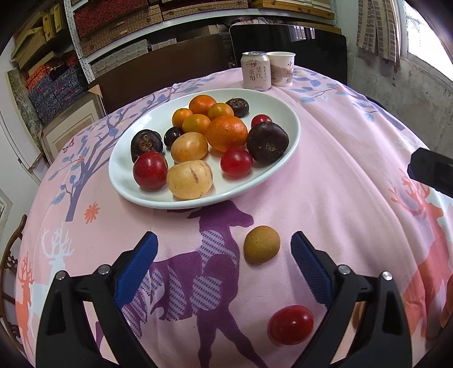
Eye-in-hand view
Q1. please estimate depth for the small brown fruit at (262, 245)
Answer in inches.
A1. about 4.6 inches

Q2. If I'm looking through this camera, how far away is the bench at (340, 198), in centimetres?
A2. about 14.9 centimetres

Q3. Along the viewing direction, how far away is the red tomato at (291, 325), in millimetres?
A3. about 74 millimetres

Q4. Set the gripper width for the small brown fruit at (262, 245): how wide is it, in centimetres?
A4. about 2.9 centimetres

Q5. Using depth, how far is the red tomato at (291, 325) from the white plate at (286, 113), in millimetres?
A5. about 228 millimetres

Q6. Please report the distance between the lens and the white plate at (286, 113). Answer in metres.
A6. about 0.207 metres

